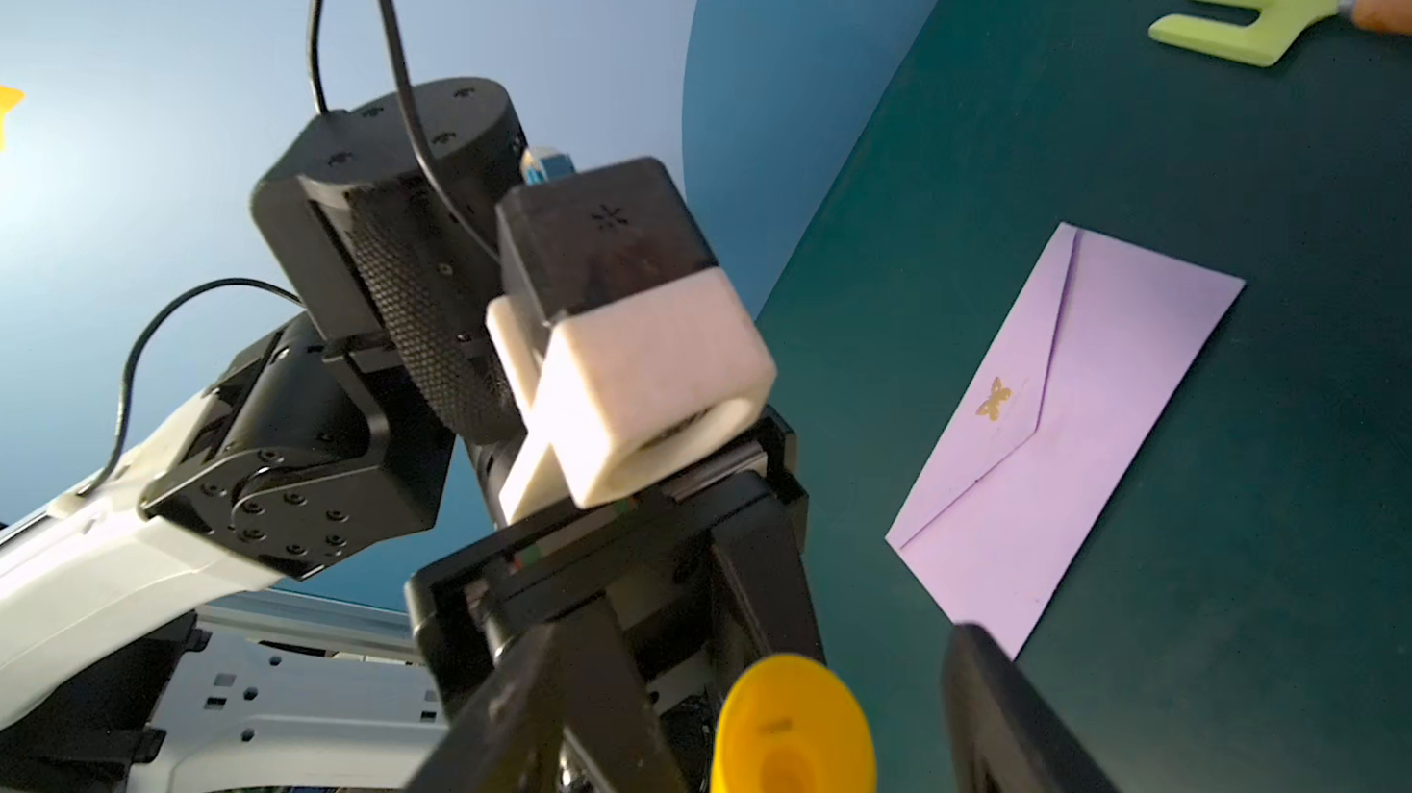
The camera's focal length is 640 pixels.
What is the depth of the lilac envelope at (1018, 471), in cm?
34.0
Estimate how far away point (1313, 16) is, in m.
0.321
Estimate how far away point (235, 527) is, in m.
0.215
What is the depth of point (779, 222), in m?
0.660
